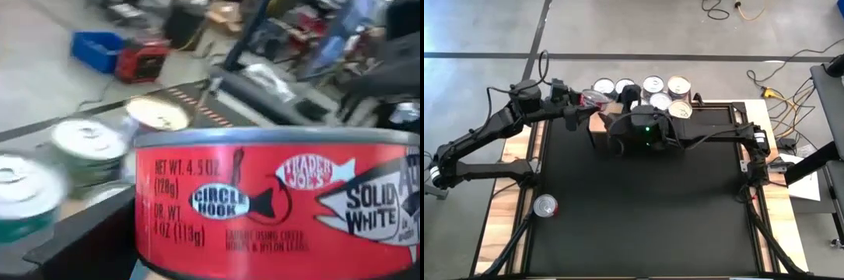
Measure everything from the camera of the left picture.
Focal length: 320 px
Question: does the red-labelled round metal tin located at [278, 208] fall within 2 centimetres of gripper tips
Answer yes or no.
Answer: No

